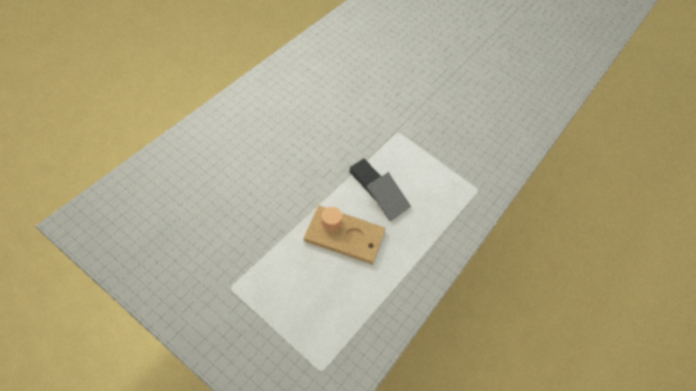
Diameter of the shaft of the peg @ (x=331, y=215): 40 millimetres
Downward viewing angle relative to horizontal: 59 deg
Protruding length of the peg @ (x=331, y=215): 30 millimetres
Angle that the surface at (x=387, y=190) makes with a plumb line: 67 deg
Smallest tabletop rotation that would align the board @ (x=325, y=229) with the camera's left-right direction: 20 deg
